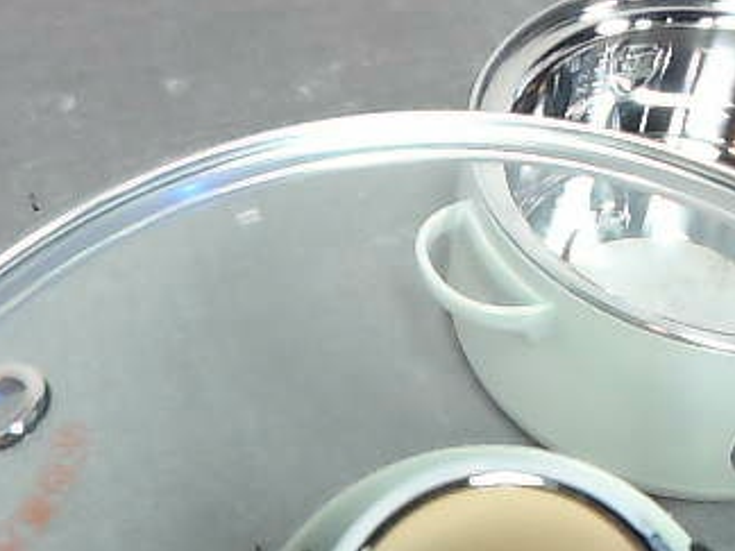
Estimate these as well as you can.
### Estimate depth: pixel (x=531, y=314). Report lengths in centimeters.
40.7 centimeters

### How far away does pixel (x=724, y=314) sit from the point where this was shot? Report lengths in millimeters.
469 millimeters

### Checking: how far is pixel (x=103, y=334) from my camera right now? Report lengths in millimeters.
547 millimeters

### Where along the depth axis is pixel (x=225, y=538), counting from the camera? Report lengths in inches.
18.7 inches

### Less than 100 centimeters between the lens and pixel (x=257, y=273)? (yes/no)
yes

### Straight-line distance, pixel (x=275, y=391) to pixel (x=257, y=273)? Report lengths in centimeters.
7.6 centimeters

